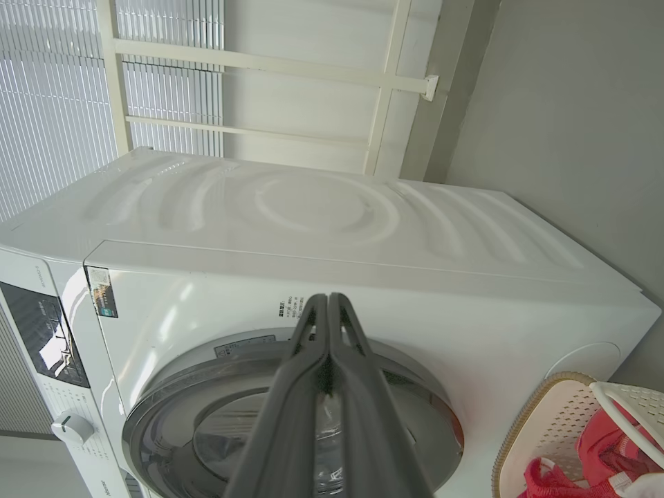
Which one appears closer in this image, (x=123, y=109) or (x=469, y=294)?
(x=469, y=294)

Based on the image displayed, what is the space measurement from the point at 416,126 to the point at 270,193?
802mm

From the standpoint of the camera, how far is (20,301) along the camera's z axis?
14.64 inches

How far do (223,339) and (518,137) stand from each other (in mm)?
772

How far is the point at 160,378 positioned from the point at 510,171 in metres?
0.821

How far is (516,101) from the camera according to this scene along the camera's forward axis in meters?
0.807

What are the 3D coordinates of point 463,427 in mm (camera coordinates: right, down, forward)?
(194, 263, 502)

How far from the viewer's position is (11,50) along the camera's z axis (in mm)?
1009

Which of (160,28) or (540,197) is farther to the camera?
(160,28)

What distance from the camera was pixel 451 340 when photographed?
1.369 ft

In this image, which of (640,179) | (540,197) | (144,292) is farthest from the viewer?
(540,197)

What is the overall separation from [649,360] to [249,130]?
113.1cm

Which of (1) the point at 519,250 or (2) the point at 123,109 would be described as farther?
(2) the point at 123,109

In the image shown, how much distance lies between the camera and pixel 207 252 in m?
0.392

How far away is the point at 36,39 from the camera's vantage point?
3.284 ft

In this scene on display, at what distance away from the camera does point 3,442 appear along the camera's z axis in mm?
1882

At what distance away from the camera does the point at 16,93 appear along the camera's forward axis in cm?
106.8

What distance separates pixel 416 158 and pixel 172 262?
98.5cm

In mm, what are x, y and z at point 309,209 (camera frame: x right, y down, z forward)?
(-36, -63, 535)

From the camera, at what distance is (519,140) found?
2.565 ft

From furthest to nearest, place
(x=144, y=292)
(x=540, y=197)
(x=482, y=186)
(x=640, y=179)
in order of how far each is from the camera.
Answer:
(x=482, y=186) → (x=540, y=197) → (x=640, y=179) → (x=144, y=292)

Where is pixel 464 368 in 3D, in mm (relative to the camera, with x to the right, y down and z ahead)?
(170, 154, 442)

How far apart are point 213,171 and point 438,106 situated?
2.418 ft
